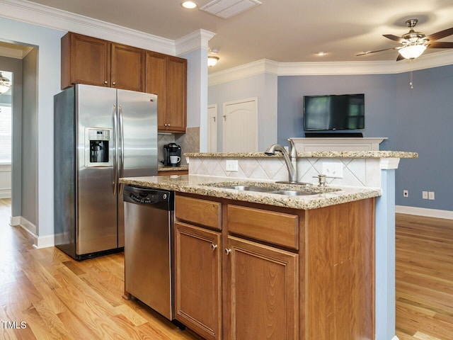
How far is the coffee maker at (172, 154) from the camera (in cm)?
454.7
